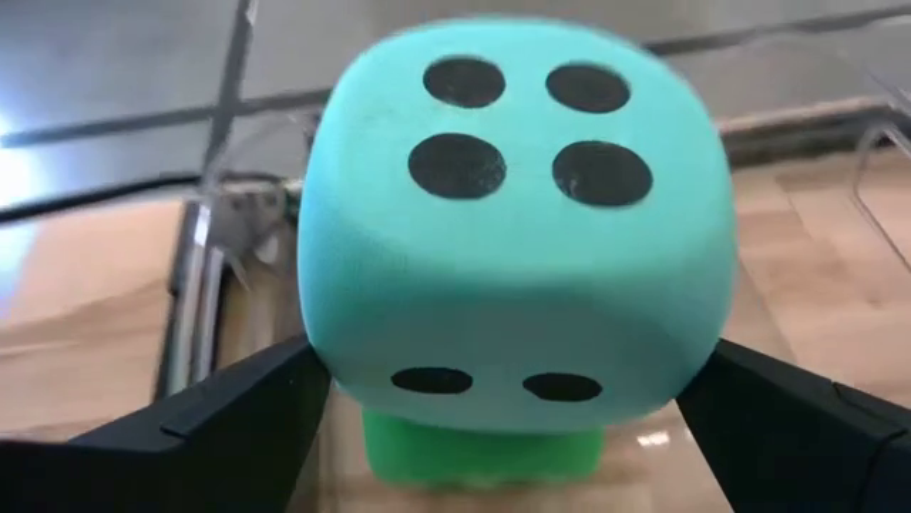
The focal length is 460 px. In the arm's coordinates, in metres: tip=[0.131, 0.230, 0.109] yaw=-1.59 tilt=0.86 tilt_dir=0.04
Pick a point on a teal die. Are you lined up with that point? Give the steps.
Teal die: at (517, 254)
Spot straight below the gripper: (502, 341)
Gap right in the picture ≈ 0.002 m
Gap up in the picture ≈ -0.003 m
Picture right, in the arm's axes = (cos(yaw), sin(yaw)) = (cos(-1.59), sin(-1.59)) = (-0.019, -1.000)
Picture up, in the arm's axes = (-sin(yaw), cos(yaw)) = (1.000, -0.019)
Move = gap right × picture right + gap up × picture up = 0.002 × (-0.019, -1.000) + (-0.003) × (1.000, -0.019) = (-0.003, -0.002) m
Target = tip + move = (0.131, 0.230) + (-0.003, -0.002) = (0.128, 0.228) m
Distance to move = √((-0.003)² + (-0.002)²) = 0.004 m
Lined up (within 0.02 m)? 0.004 < 0.02, so yes
